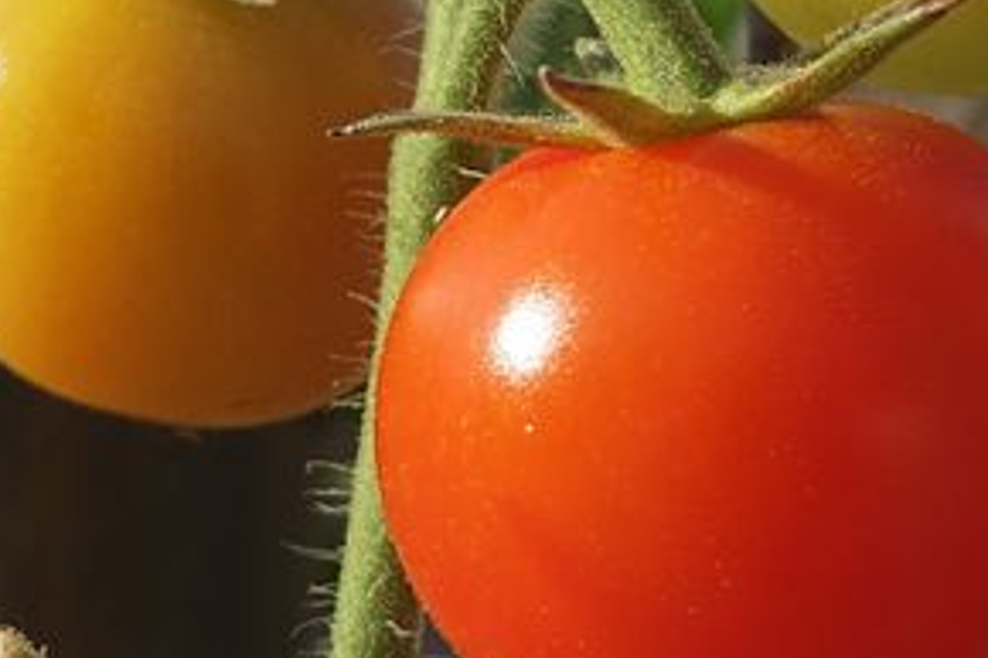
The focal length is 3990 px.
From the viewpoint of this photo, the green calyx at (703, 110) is 16.4 centimetres away.
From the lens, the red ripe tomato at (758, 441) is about 15.6 centimetres away.
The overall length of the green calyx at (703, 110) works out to 2.6 centimetres.
